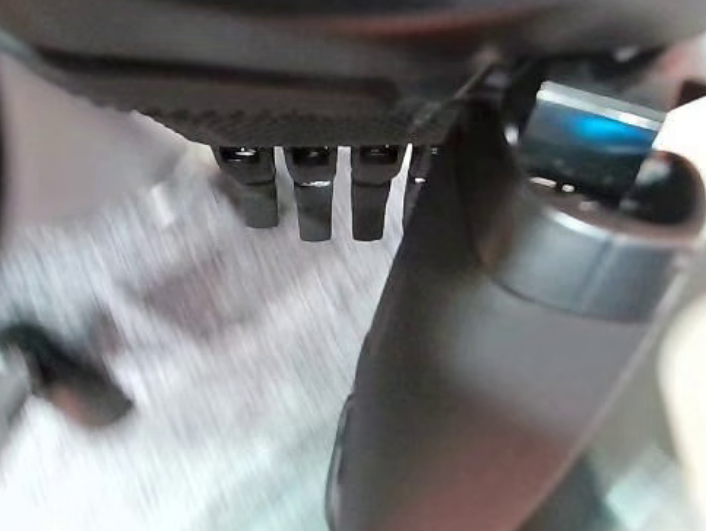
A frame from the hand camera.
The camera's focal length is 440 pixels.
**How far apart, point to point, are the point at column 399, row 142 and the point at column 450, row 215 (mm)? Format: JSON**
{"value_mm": 32}

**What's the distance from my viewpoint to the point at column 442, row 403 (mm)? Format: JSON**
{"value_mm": 69}

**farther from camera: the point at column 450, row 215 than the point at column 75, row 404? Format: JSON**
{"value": false}

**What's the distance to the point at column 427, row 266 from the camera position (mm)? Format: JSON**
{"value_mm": 68}

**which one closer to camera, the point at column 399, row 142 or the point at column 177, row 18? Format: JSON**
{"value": "point at column 177, row 18"}

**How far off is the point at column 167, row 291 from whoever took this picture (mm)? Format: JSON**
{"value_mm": 558}

